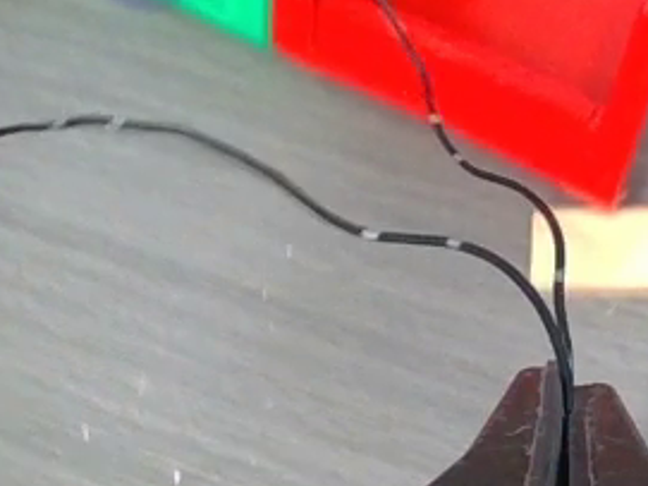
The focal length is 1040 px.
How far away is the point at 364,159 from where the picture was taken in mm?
350

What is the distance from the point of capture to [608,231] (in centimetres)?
30.0

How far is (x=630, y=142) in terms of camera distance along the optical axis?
0.274 m

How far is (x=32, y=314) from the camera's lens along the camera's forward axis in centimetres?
37.3

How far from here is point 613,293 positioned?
300 millimetres

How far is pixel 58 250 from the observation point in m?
0.377

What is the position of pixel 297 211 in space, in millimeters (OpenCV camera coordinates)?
(-7, -10, 352)

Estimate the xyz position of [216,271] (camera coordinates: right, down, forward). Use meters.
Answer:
(-0.033, 0.010, 0.356)

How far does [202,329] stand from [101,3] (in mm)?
128

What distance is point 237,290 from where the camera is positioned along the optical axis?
1.152 feet

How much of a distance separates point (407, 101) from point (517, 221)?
0.169 ft

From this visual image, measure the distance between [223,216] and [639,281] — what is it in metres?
0.141

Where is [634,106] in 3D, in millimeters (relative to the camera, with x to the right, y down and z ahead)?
(82, -37, 268)

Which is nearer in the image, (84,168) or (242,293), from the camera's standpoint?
(242,293)

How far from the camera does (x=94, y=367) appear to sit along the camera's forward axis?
360 millimetres

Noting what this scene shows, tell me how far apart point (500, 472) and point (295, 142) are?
265 mm

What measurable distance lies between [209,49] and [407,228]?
0.099 metres

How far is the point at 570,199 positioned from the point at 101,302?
15.8 cm

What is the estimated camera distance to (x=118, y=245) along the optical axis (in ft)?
1.215
